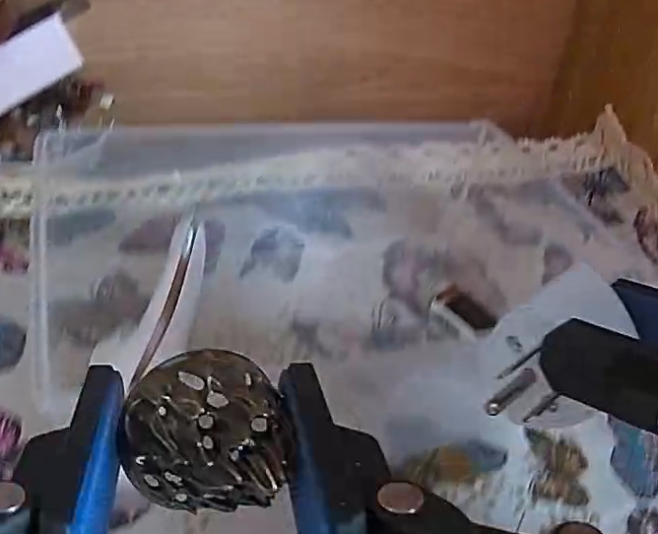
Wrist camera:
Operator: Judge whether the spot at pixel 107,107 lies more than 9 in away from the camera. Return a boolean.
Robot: True
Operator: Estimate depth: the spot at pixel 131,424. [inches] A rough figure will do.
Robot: 4 in
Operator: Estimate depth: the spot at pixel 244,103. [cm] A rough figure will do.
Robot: 43 cm
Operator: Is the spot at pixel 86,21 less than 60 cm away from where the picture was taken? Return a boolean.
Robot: True
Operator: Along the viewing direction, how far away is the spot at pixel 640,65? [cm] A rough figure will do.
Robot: 44 cm
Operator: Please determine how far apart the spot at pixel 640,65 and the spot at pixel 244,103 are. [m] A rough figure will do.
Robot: 0.33 m
